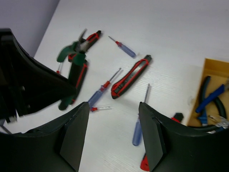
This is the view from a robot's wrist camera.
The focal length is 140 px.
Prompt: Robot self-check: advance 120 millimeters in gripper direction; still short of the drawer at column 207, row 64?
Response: Yes

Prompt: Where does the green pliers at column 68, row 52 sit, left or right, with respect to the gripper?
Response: Left

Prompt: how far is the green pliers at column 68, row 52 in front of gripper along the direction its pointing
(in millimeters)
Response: 138 millimeters

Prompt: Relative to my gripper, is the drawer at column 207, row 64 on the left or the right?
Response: Right

